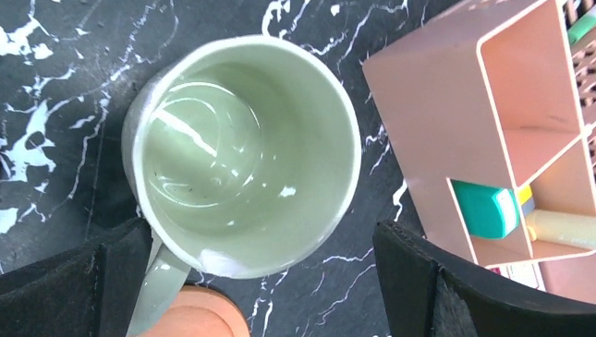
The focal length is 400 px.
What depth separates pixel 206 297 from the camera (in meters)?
0.227

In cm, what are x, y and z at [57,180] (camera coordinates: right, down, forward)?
(-11.8, 0.6, 19.0)

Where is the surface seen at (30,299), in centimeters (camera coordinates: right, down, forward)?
(-5.2, 2.5, 7.4)

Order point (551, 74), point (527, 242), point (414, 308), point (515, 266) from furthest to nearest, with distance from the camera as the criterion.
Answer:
point (515, 266) → point (527, 242) → point (551, 74) → point (414, 308)

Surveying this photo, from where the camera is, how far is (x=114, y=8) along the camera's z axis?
0.633 ft

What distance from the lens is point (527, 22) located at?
22.5cm

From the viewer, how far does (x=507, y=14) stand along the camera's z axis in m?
0.205

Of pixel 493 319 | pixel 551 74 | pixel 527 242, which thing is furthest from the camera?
pixel 527 242

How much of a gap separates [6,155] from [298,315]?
0.631 ft

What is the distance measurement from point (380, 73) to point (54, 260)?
0.209m

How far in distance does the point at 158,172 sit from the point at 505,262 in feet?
0.780

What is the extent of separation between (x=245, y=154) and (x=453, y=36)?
0.410 feet

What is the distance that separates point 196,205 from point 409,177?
15.7 cm

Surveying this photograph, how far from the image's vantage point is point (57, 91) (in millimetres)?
186

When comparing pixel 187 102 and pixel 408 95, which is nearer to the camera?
pixel 187 102

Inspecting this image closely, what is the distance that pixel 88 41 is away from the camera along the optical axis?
189 millimetres

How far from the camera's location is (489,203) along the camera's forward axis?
0.822 feet

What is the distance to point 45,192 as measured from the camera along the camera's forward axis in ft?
0.617

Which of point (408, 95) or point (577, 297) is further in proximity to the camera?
point (577, 297)

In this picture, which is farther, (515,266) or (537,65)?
(515,266)

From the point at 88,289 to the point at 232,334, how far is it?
157 mm

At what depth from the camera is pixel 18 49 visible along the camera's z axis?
0.579ft

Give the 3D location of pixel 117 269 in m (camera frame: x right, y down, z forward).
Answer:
(-0.054, 0.030, 0.116)
